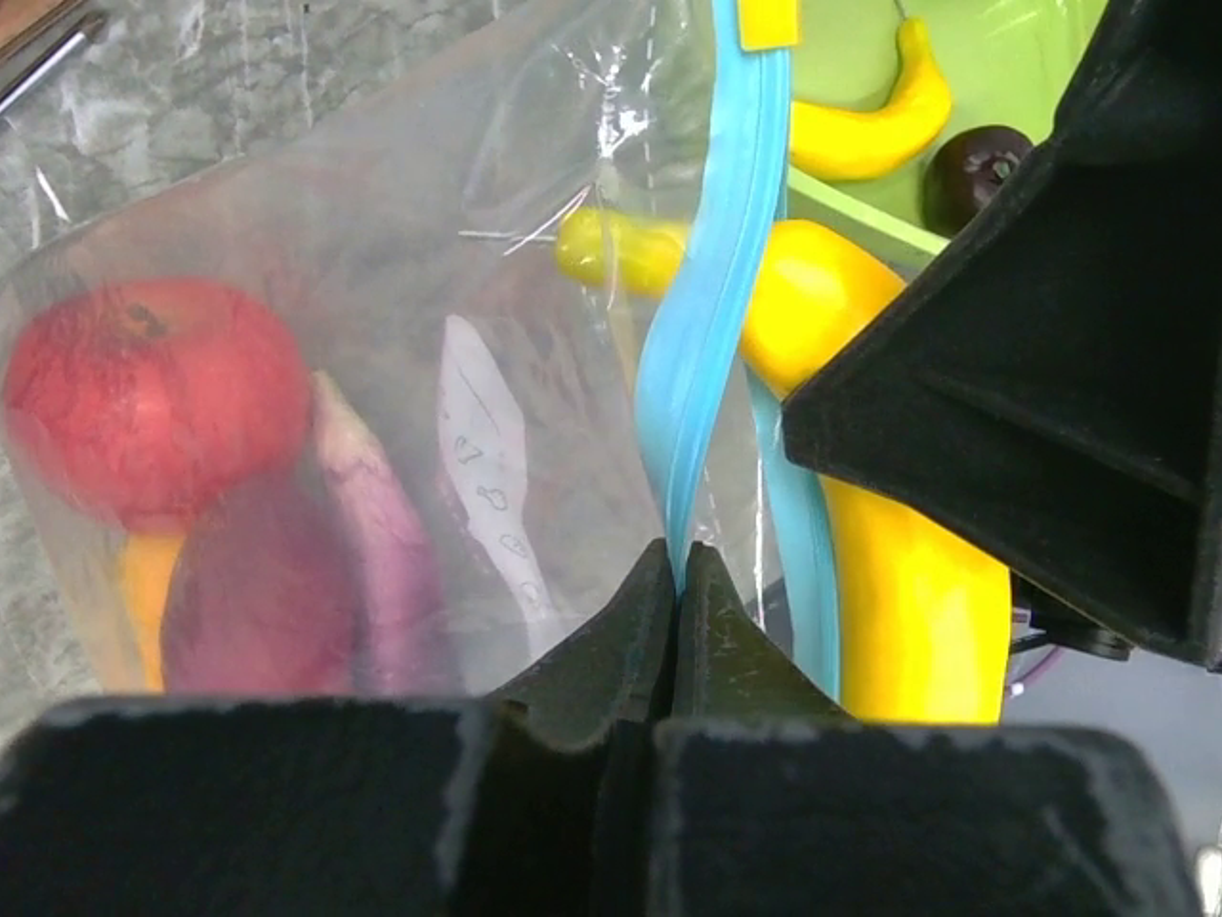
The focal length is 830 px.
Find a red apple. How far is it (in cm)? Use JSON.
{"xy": [155, 371], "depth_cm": 27.3}
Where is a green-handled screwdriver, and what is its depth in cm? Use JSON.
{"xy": [25, 85], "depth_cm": 25.9}
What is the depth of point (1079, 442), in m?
0.104
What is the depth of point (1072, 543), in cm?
11.5
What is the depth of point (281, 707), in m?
0.034
